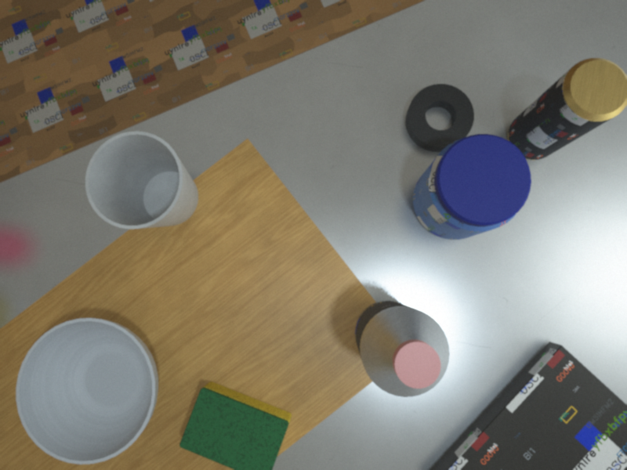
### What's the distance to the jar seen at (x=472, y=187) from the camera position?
40.1 centimetres

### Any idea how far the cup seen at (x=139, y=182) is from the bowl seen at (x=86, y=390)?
22.8 centimetres

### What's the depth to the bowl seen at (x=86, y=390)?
50.9 centimetres

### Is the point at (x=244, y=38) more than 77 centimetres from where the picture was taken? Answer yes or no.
Yes

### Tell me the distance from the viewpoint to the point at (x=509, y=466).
45.9 centimetres

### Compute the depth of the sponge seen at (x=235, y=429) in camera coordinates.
46.8 centimetres

